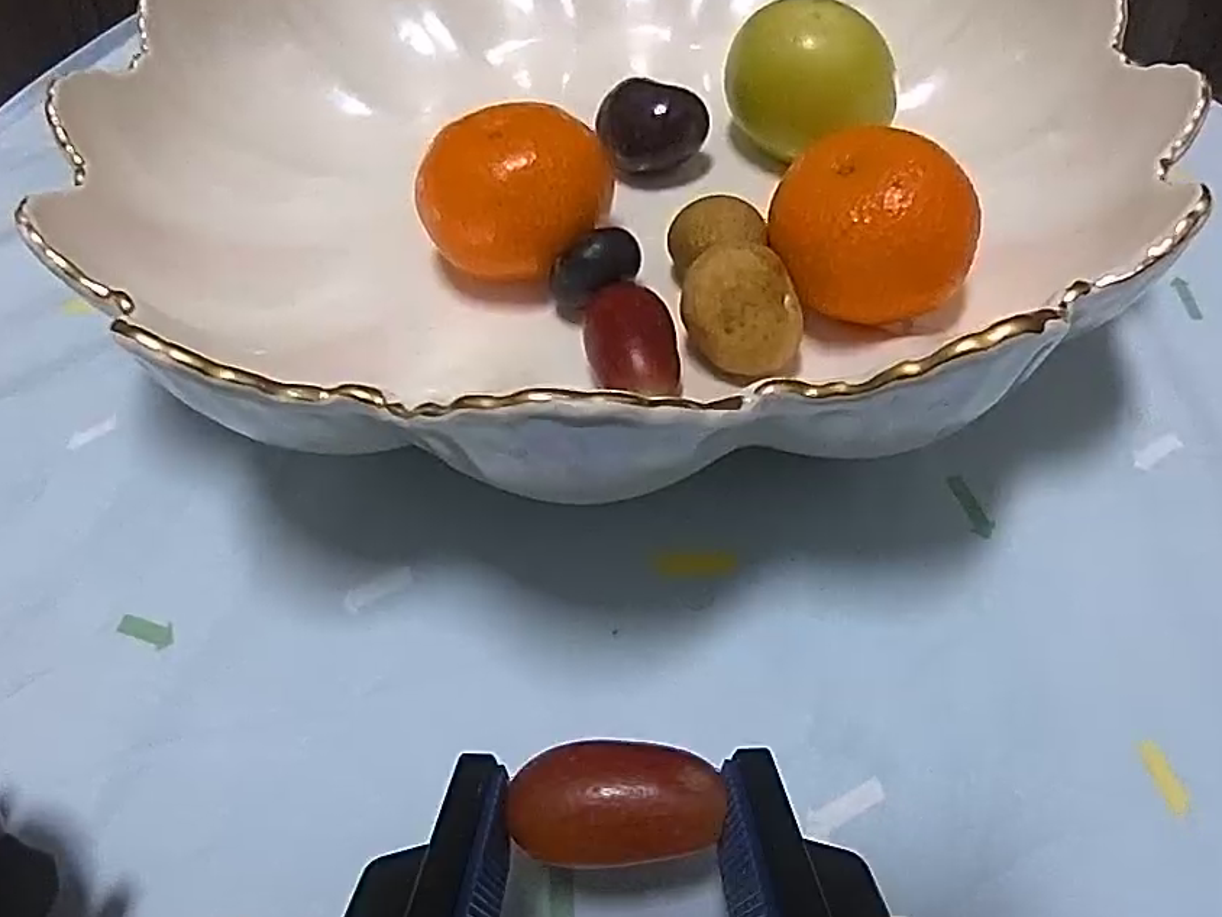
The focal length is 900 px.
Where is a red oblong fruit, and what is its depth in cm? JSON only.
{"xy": [585, 804], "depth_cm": 11.4}
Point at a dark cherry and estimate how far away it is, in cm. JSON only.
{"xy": [650, 125], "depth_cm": 21.4}
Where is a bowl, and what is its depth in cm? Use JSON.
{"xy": [239, 223], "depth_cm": 21.0}
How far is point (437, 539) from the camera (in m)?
0.176
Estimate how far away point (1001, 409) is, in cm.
18.7
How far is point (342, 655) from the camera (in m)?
0.163
